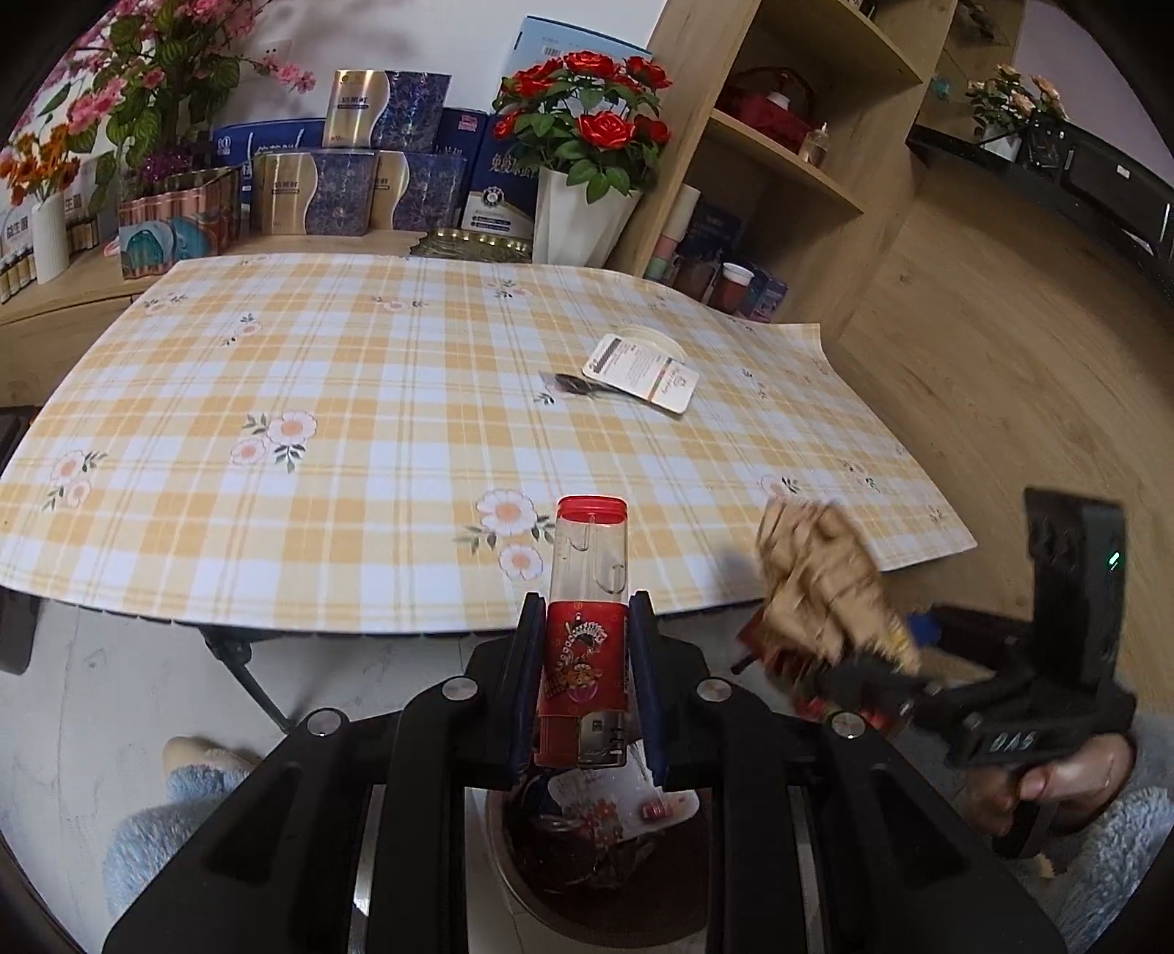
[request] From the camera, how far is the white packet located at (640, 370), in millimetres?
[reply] Somewhere near 438 millimetres.
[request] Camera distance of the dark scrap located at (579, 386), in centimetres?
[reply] 41.7 centimetres, roughly.
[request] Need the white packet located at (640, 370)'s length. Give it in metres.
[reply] Somewhere around 0.109 metres.
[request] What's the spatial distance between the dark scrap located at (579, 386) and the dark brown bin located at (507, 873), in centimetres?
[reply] Straight line: 42.2 centimetres.
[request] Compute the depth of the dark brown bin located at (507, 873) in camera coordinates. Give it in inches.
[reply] It's roughly 9.4 inches from the lens.
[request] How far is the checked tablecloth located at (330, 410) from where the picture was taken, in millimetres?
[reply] Around 298 millimetres.
